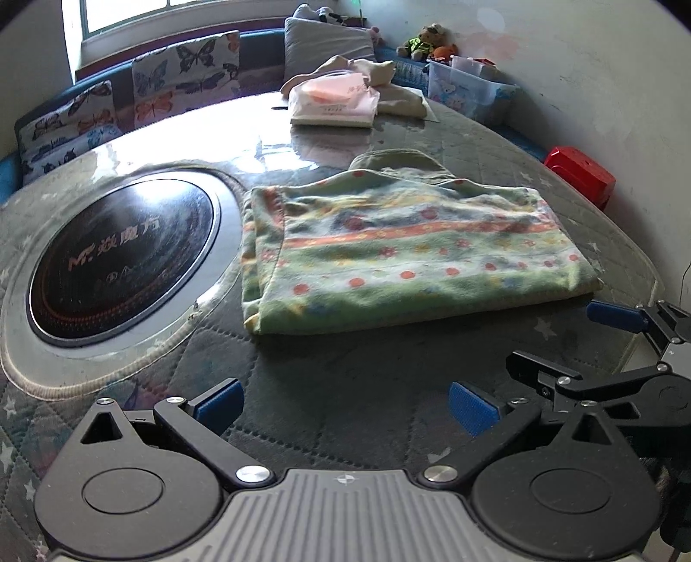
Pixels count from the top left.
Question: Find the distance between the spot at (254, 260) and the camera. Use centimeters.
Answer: Approx. 23.9 centimeters

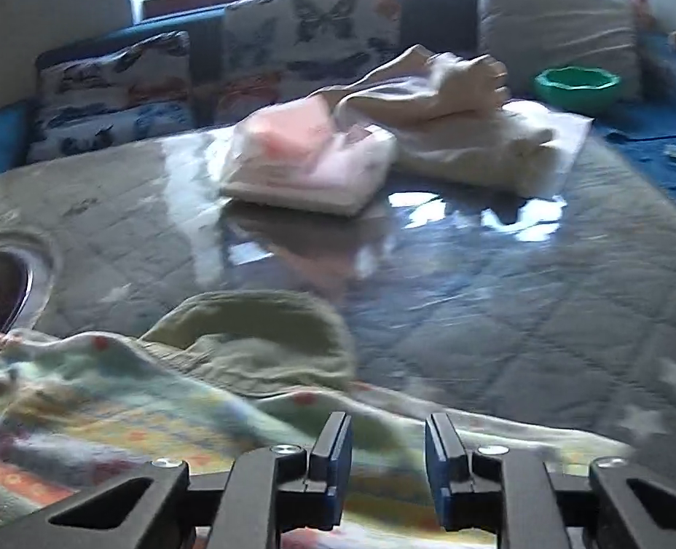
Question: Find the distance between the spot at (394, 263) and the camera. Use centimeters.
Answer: Approx. 33.8 centimeters

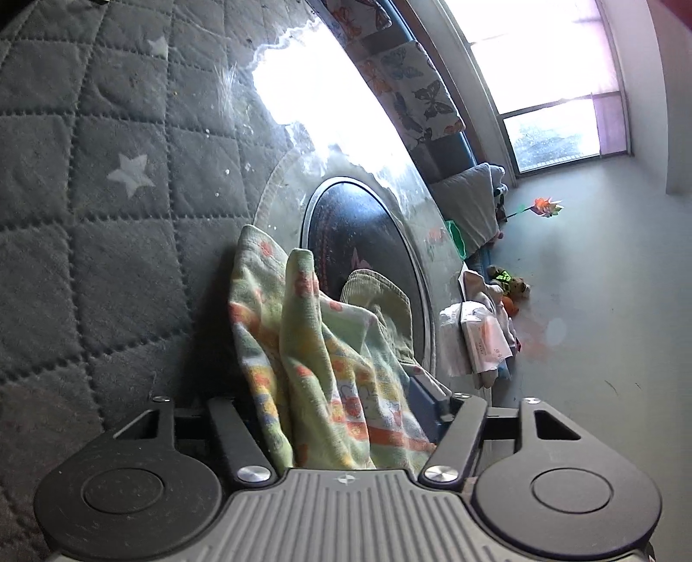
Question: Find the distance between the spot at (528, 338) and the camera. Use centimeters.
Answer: Approx. 191.9 centimeters

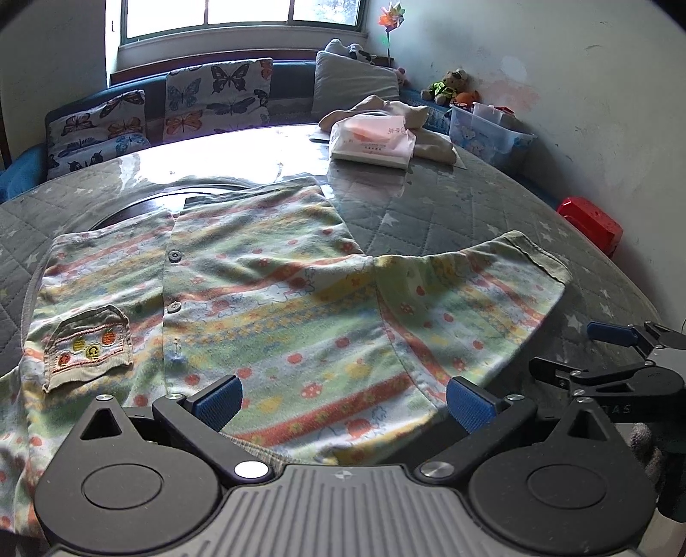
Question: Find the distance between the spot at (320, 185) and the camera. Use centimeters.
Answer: Approx. 40.1 centimeters

